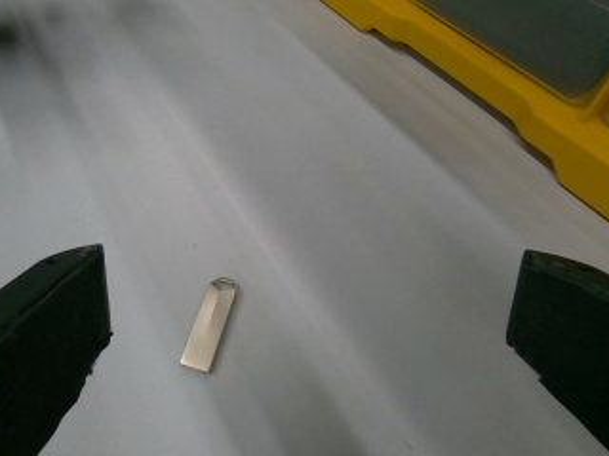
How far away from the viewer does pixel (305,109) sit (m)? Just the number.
0.228
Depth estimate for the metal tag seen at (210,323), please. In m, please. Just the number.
0.165
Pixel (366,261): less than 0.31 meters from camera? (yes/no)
yes
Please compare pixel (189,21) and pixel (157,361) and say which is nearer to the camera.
pixel (157,361)
